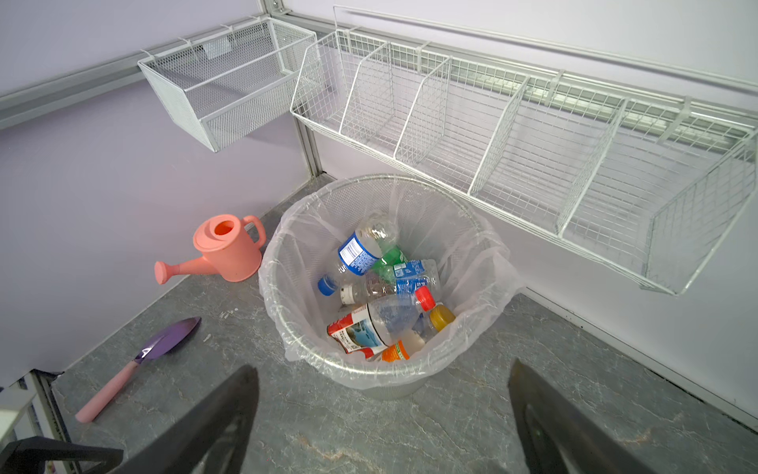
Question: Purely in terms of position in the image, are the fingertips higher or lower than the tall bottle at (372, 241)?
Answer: In the image, the fingertips appear lower than the tall bottle at (372, 241).

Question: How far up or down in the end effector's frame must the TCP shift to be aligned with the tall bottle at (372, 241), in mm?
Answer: The gripper's vertical error to the tall bottle at (372, 241), expressed in its own frame, is 111 millimeters down.

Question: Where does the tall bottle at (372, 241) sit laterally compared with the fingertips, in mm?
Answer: The side offset from the fingertips to the tall bottle at (372, 241) works out to 12 millimeters to the left.

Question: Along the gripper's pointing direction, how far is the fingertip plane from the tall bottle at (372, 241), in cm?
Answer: Only counting the approach direction, the tall bottle at (372, 241) is forward of the fingertip plane by 29.1 centimeters.

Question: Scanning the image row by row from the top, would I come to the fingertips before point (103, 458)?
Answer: Yes.

